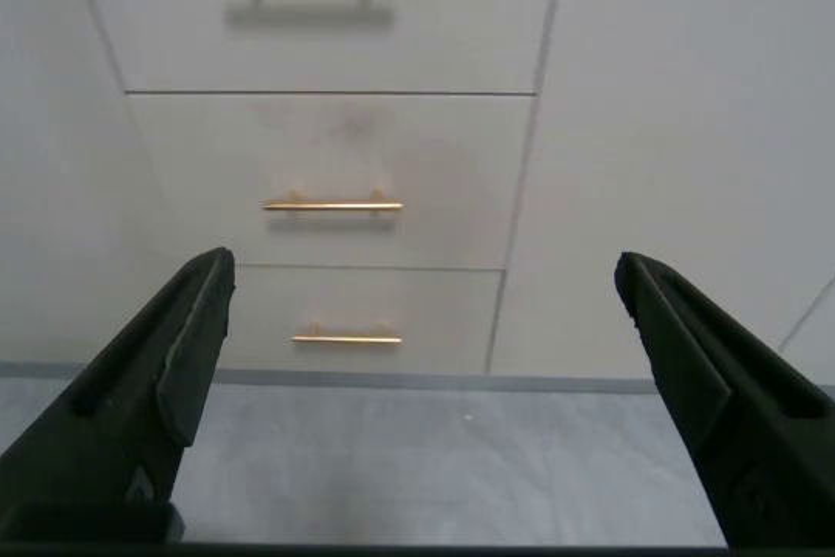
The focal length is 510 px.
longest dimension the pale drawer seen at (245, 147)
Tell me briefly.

I'd say 39.7 cm.

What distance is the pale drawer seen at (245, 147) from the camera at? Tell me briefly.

Roughly 53.4 cm from the viewpoint.

